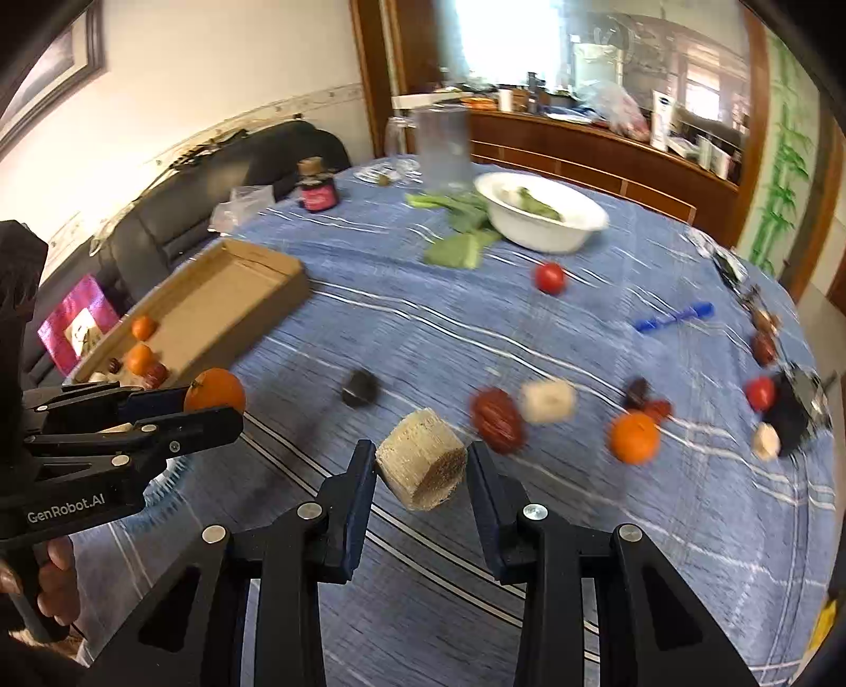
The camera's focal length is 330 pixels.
- To move the tangerine @ (x=633, y=437) toward the middle of the image, do I slide it right or left?
= left
- Which direction, left or right, in the image should the wrinkled red date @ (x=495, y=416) be carried to place it onto the tangerine @ (x=633, y=437)?
= right
